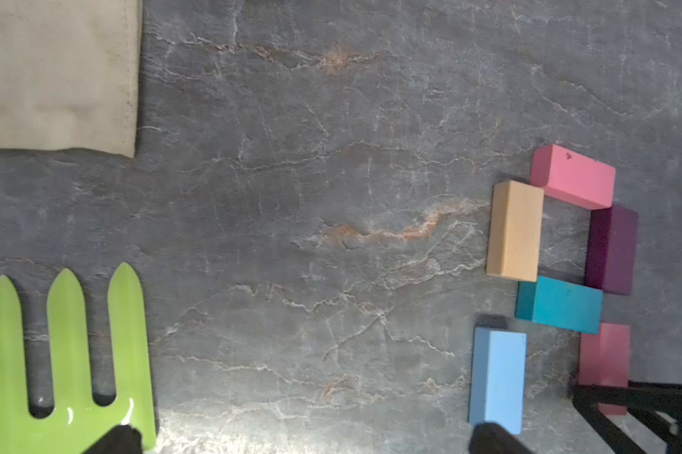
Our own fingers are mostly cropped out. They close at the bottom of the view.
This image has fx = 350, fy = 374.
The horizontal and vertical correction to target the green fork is 12.2 centimetres left and 6.3 centimetres down.
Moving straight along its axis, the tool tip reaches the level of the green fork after 4.2 centimetres.
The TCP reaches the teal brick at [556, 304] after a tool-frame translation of 17.6 centimetres right, 5.0 centimetres down and 13.0 centimetres forward.
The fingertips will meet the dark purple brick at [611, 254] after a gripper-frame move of 22.7 centimetres right, 3.0 centimetres down and 15.8 centimetres forward.
